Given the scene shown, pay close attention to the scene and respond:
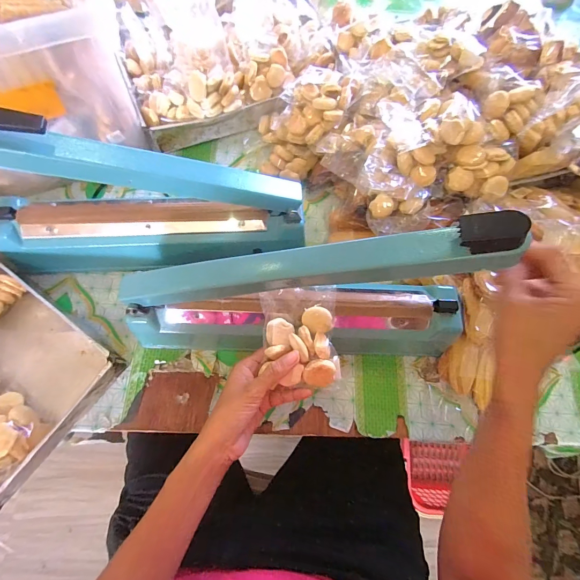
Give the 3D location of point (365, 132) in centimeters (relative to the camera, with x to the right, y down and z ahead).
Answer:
(10.5, -21.7, 45.9)

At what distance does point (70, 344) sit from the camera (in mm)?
430

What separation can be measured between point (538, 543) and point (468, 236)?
1112 mm

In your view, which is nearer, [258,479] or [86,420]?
[86,420]

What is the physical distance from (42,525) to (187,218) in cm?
103.9

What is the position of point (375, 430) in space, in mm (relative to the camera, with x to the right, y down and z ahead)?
(105, 173, 409)

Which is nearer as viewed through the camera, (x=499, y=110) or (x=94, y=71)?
(x=94, y=71)

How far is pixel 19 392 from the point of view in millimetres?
410

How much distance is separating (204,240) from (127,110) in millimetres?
210

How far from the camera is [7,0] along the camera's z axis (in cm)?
34.4

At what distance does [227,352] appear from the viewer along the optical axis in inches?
17.25

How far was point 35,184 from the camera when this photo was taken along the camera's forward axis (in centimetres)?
49.3

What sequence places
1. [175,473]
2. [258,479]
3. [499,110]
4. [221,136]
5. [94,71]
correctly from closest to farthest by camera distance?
[175,473] < [94,71] < [499,110] < [258,479] < [221,136]

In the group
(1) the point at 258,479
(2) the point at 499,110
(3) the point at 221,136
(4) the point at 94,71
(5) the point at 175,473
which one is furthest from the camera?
(3) the point at 221,136

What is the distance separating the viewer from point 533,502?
91.4 centimetres

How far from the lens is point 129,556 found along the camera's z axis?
0.300 m

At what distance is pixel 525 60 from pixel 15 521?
1489 mm

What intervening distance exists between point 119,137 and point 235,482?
531 millimetres

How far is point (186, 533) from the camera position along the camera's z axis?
0.322m

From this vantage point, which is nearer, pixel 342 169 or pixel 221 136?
pixel 342 169

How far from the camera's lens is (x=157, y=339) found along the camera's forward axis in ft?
1.437

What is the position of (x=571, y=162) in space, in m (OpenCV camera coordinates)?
(0.384, -0.175, 0.454)

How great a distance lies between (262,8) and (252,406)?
58.1cm
